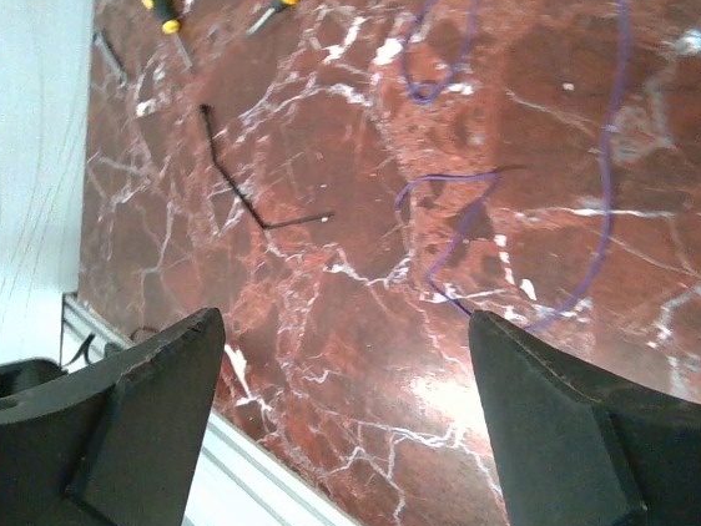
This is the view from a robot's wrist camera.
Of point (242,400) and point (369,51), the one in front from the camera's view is point (369,51).
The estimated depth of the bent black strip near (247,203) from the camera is 431 millimetres.
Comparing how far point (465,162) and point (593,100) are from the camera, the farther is point (465,162).
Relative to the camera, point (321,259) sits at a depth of 366 millimetres.
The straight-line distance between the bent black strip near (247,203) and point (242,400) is 177 millimetres.
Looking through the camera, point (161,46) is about 541 millimetres away.
